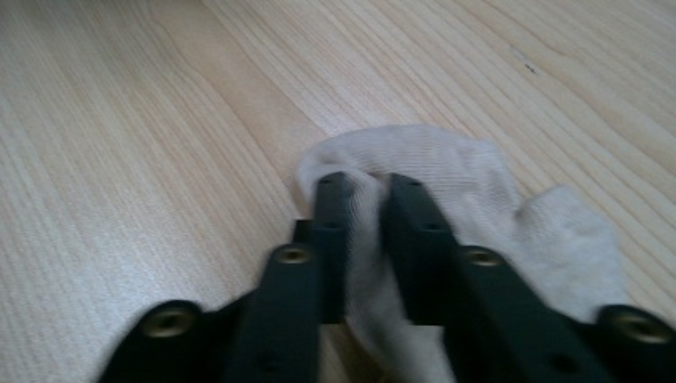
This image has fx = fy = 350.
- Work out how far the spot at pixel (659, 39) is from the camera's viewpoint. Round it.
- 17 centimetres
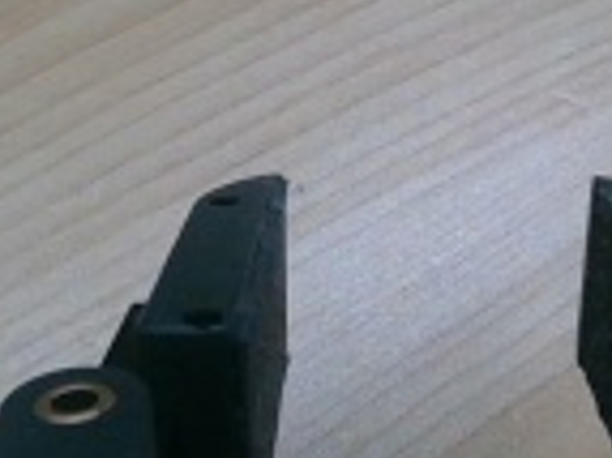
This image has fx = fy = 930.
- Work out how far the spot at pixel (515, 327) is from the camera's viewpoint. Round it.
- 16 centimetres
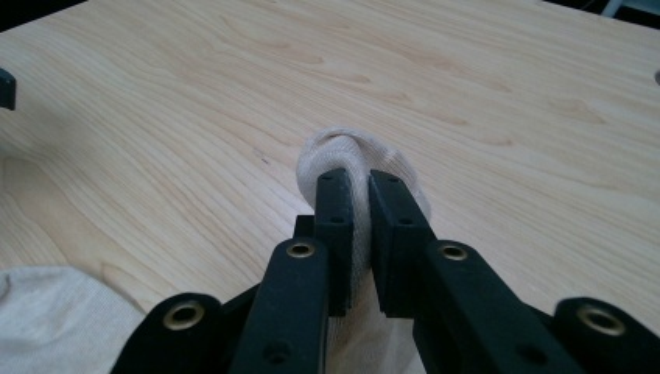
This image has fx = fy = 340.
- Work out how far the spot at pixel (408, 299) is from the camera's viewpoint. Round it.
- 8 centimetres
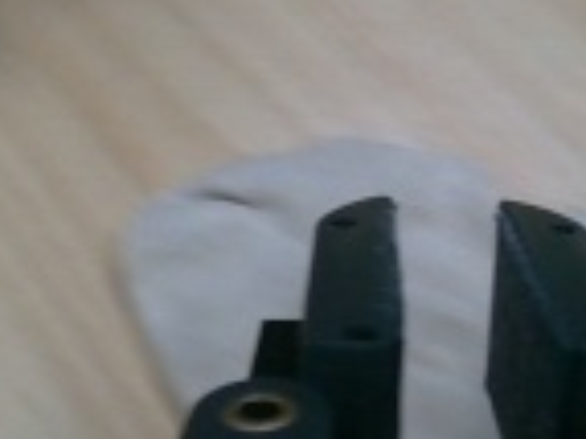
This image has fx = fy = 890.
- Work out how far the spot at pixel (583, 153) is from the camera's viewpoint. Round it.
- 19 centimetres
